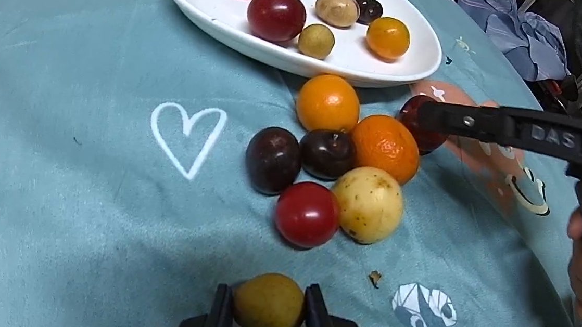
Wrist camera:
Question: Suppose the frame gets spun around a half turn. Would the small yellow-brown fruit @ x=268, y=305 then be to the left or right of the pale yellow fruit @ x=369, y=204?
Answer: right

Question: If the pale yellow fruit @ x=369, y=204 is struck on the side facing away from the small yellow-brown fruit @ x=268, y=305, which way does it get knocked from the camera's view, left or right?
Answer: left

